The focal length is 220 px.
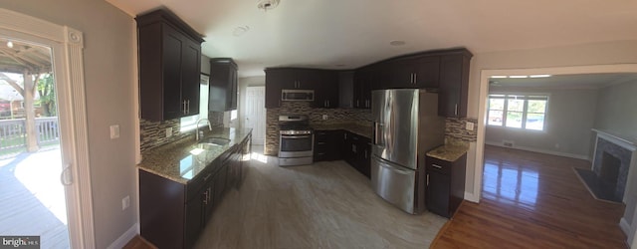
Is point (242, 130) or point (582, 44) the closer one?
point (582, 44)

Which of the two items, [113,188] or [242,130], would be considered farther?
[242,130]

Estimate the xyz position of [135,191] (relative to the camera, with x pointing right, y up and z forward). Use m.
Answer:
(-1.79, -0.66, 2.18)

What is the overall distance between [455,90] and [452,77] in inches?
7.0

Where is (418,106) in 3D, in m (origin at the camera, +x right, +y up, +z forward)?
(1.22, 0.22, 2.71)

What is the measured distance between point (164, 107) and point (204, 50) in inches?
64.8

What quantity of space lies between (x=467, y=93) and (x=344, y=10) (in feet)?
7.26

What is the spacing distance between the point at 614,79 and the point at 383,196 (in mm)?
5722

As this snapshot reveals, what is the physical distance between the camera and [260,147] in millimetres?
6500

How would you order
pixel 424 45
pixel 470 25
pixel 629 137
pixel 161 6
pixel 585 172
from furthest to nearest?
pixel 585 172
pixel 629 137
pixel 424 45
pixel 470 25
pixel 161 6

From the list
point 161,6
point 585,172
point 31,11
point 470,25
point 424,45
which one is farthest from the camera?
point 585,172

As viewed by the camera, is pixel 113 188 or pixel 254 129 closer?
pixel 113 188

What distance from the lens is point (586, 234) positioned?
2.53 meters

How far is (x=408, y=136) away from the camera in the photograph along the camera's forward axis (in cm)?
283

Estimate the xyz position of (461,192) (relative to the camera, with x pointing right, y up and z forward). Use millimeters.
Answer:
(1994, -952, 3102)

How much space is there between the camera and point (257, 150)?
6.13 m

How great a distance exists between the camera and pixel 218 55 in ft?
11.8

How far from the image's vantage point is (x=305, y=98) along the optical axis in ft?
16.8

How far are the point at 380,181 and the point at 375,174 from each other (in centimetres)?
16

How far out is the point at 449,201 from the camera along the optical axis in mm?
2734

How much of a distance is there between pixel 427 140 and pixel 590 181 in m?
4.14

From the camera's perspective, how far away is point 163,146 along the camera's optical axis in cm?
260

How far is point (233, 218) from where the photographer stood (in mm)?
2654
